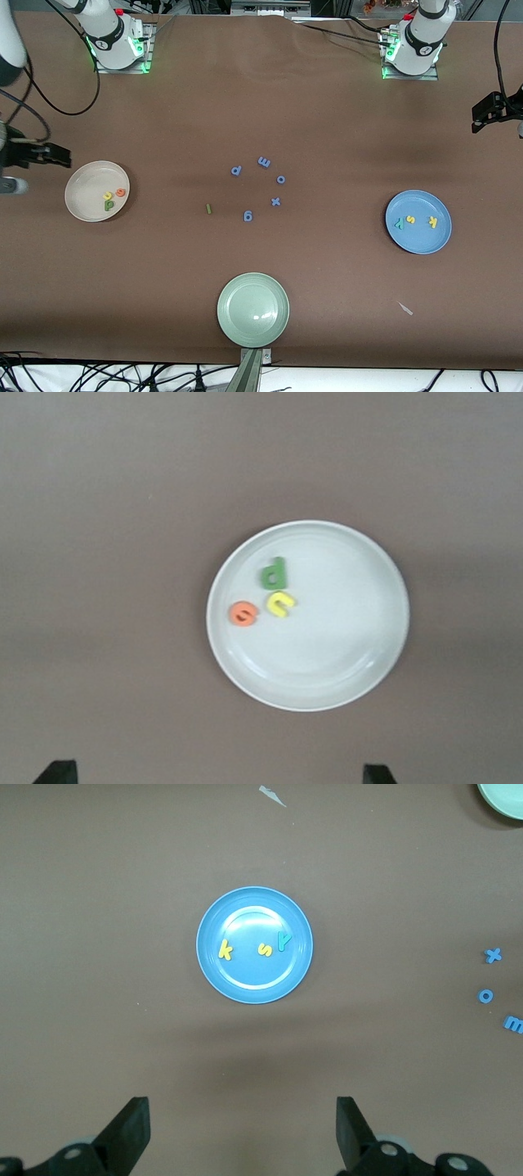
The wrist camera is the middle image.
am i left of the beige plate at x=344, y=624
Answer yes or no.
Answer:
yes
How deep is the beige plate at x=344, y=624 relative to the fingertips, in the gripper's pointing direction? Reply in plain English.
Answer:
Projected onto the approach axis, the distance from the fingertips to the beige plate at x=344, y=624 comes to 13.2in.
